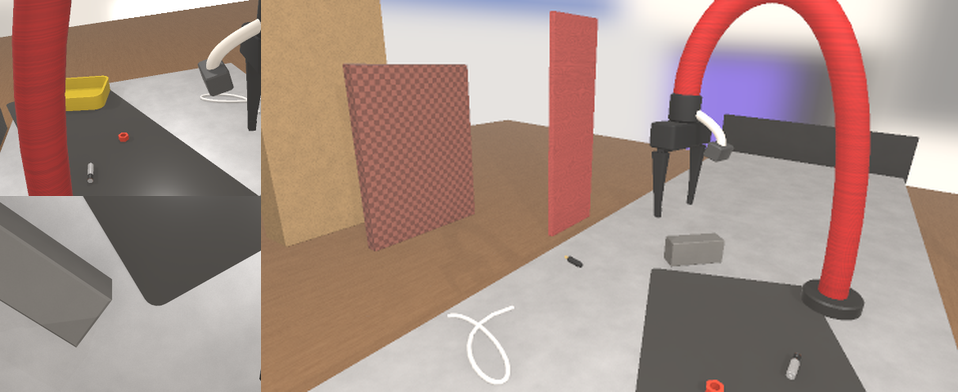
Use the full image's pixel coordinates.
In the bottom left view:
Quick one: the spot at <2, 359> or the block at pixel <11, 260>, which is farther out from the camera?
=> The spot at <2, 359>.
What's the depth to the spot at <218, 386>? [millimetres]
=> Roughly 252 mm.
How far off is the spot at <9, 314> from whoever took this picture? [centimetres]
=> Roughly 22.5 cm.
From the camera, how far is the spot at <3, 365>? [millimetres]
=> Roughly 237 mm.
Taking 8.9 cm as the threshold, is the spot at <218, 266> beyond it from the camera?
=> Yep.
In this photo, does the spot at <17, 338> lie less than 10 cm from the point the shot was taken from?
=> Nope.
